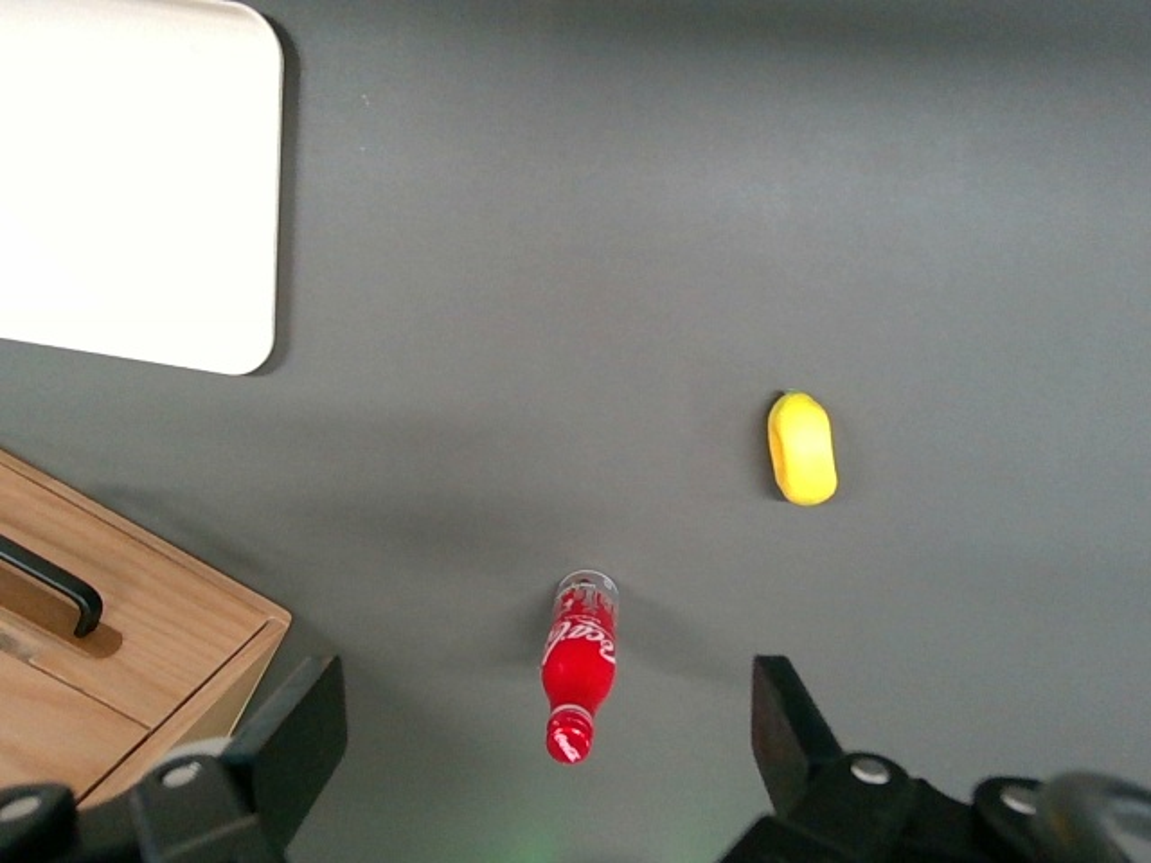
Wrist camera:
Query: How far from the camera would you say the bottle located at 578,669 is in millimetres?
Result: Roughly 467 mm
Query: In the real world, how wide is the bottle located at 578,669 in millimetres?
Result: Roughly 50 mm
